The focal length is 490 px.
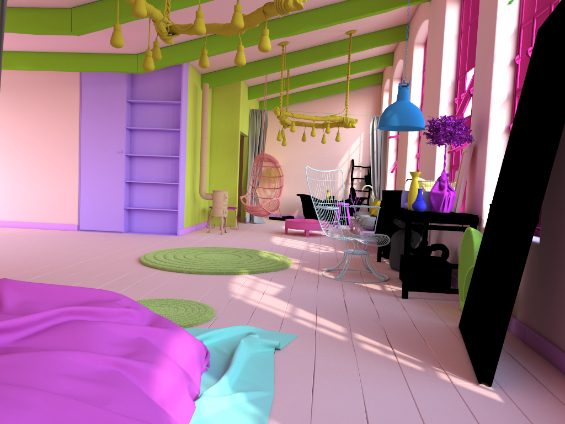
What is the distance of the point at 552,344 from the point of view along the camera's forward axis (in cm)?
303

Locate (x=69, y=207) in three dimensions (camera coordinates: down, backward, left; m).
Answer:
(-0.18, -8.76, 3.82)

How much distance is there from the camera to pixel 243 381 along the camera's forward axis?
8.33ft

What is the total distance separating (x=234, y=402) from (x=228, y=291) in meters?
2.32

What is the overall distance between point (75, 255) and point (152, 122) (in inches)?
135

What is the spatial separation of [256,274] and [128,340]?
10.8 feet

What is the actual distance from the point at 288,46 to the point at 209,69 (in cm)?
158

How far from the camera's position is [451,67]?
21.1ft

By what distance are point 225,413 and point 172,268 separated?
3.39 m

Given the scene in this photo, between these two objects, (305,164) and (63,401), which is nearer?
(63,401)

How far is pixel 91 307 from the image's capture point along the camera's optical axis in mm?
2239

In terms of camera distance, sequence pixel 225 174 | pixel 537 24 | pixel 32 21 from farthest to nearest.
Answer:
pixel 225 174, pixel 32 21, pixel 537 24

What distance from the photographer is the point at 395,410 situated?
229cm

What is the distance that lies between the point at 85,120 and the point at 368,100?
7788 millimetres

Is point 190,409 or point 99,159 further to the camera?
point 99,159

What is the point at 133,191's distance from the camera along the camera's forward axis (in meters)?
8.89

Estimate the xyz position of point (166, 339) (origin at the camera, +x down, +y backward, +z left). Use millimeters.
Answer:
(595, -2384, 566)

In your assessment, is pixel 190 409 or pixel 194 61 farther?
pixel 194 61

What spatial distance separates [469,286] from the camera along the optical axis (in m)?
3.69

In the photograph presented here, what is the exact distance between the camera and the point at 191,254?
629 centimetres

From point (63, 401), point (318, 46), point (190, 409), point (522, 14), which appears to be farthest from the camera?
point (318, 46)

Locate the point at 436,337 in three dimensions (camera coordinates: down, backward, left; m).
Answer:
(0.84, -3.43, -1.08)

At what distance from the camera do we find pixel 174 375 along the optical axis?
207 centimetres
